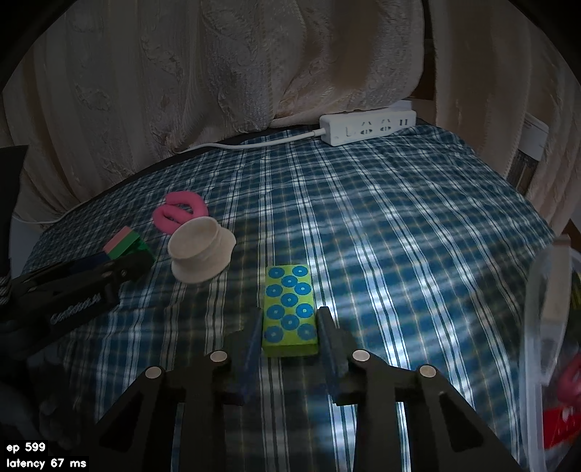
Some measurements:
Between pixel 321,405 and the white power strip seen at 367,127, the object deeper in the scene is the white power strip seen at 367,127.
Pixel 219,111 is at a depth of thirty-one centimetres.
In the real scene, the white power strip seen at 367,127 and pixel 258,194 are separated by twenty-one centimetres, point to point.
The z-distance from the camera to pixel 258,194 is twenty-four centimetres.
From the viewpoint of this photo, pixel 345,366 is seven centimetres away.
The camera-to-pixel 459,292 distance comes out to thirteen centimetres.
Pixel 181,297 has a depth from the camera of sixteen centimetres.
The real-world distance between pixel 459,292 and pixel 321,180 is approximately eighteen centimetres.
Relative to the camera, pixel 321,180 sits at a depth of twenty-four centimetres.
